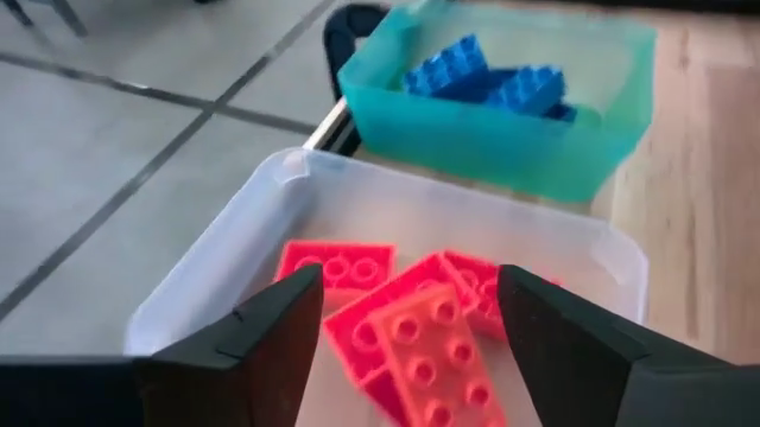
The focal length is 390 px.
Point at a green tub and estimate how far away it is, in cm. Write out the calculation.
Position in the image: (499, 135)
Opposite edges: (340, 82), (650, 115)
Apparent span = sqrt((650 - 340)^2 + (115 - 82)^2) = 312 px
True span: about 17.8 cm
Depth = focal length * true span / apparent span = 390 * 17.8 / 312 = 22.2 cm
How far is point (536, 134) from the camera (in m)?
0.211
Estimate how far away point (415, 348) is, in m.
0.136
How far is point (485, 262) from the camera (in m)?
0.200
